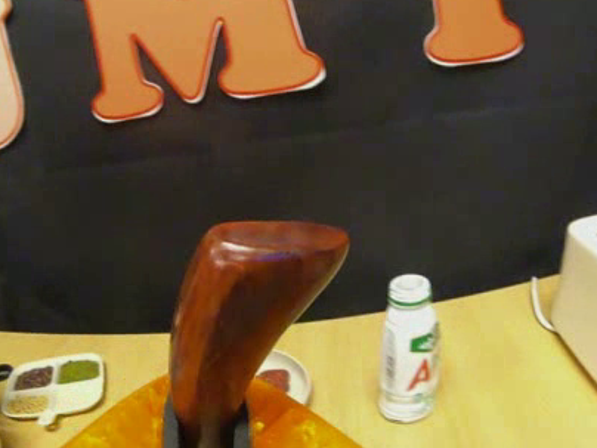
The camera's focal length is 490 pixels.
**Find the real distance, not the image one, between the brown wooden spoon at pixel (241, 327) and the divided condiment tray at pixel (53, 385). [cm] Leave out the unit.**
66

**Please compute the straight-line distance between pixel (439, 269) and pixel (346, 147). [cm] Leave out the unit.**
27

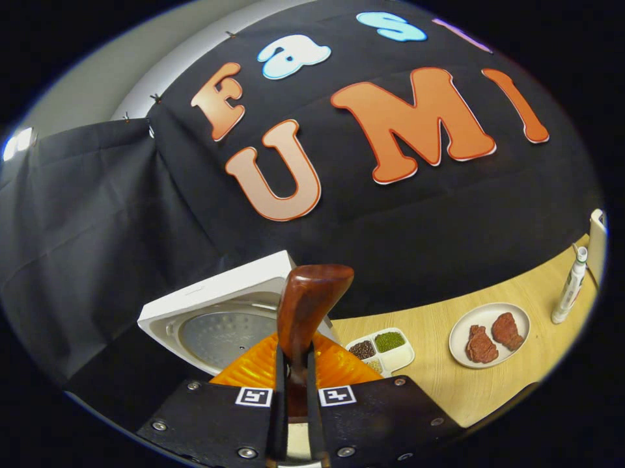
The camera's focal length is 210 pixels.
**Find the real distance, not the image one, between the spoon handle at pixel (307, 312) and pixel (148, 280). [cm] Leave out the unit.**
86

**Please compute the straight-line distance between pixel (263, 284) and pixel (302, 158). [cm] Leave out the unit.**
46

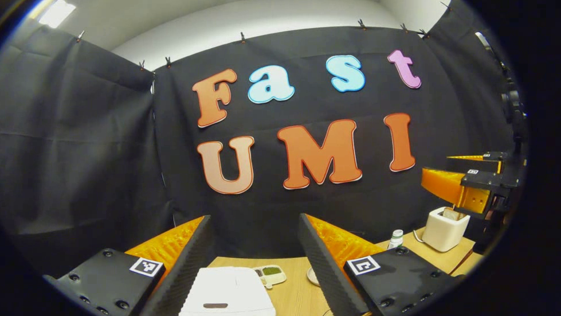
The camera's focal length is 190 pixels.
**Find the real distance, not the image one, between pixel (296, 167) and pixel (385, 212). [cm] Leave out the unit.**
51

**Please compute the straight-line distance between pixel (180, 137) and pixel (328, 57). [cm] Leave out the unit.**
100

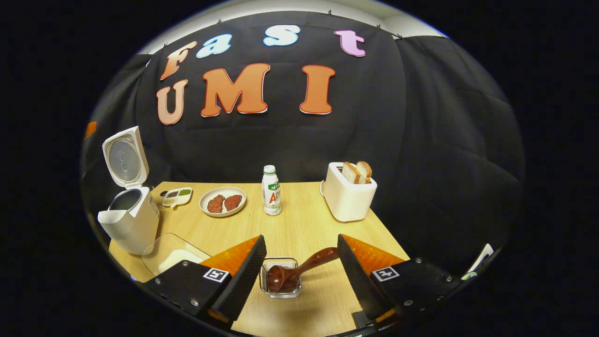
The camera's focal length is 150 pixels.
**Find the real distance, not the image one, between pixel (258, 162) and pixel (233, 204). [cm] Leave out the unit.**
29

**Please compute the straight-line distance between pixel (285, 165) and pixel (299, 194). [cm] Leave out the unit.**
20

